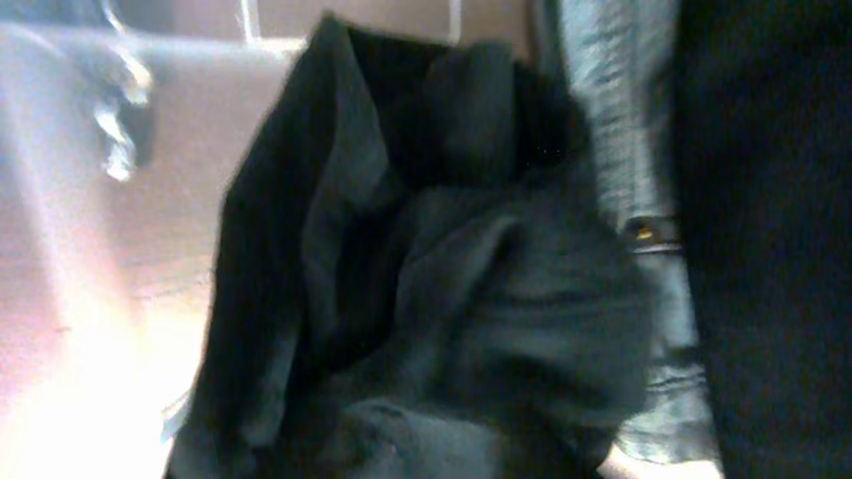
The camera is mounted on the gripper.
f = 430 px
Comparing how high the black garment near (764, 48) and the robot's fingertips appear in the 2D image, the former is higher.
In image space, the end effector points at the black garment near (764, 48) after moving up.
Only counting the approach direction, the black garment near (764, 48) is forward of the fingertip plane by 31 millimetres.
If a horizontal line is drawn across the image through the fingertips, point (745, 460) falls below it.
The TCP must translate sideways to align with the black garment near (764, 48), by 74 millimetres to the right.
